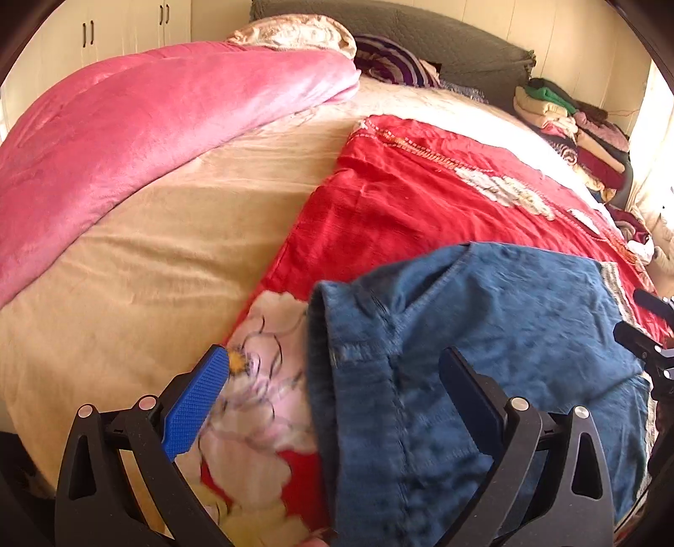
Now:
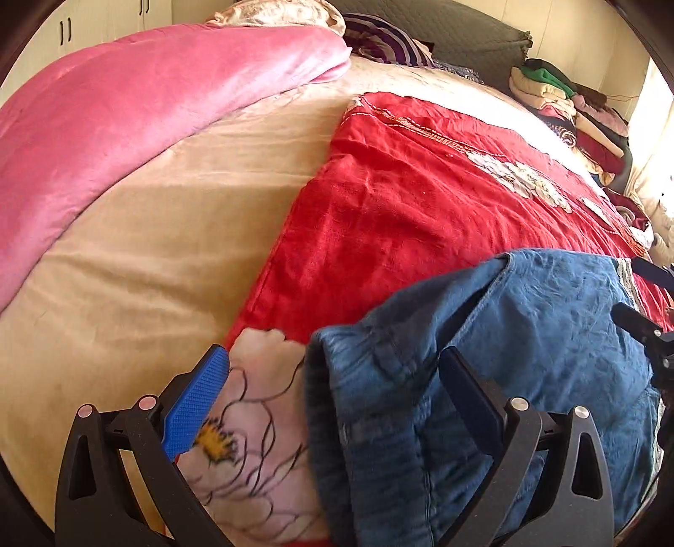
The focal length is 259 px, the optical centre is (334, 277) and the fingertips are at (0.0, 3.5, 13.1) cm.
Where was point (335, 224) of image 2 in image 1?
[336, 218]
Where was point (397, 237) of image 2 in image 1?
[383, 230]
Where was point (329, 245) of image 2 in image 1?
[330, 233]
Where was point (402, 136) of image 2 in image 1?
[397, 154]
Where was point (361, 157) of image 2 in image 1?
[360, 171]
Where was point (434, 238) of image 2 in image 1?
[412, 231]
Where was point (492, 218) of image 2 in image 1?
[466, 219]
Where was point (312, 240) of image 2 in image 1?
[318, 229]
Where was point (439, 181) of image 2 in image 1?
[423, 190]
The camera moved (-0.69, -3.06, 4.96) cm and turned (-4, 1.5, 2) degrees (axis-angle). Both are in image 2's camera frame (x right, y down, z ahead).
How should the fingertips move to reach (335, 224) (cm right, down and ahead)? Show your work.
In image 1: (336, 218)
Lens distortion: small
Without the rotation = (336, 218) rotated by (4, -1.5, -2) degrees = (327, 199)
Shift in y = 199 - 224 = -25 px
Pixels from centre = 199 - 277 = -78 px
Depth = (focal length · move down - pixels from centre · move ahead) / shift = (259 · (-3.06) - (-78) · 4.96) / (-25) = (-792.54 - (-386.88)) / (-25) = -405.66 / (-25) = 16.2 cm
Right of the camera = (x - centre x) · depth / focal length = (335 - 334) · 16.2 / 259 = 0.1 cm
Down from the camera = (y - centre y) · depth / focal length = (224 - 277) · 16.2 / 259 = -3.3 cm
Offset = (right, down, depth) - fingertips = (0.1, -3.3, 16.2) - (0.0, 3.5, 13.1) = (0.1, -6.8, 3.1) cm
Between the fingers? no
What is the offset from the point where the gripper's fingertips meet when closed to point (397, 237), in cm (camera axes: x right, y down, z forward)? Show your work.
In image 1: (383, 230)
Lens distortion: small
Without the rotation = (383, 230) rotated by (4, -1.5, -2) degrees = (375, 210)
Shift in y = 210 - 237 = -27 px
Pixels from centre = 210 - 277 = -67 px
Depth = (focal length · move down - pixels from centre · move ahead) / shift = (259 · (-3.06) - (-67) · 4.96) / (-27) = (-792.54 - (-332.32)) / (-27) = -460.22 / (-27) = 17.0 cm
Right of the camera ≈ 4.3 cm
Down from the camera ≈ -2.7 cm
Offset = (right, down, depth) - fingertips = (4.3, -2.7, 17.0) - (0.0, 3.5, 13.1) = (4.3, -6.2, 3.9) cm
Between the fingers? no
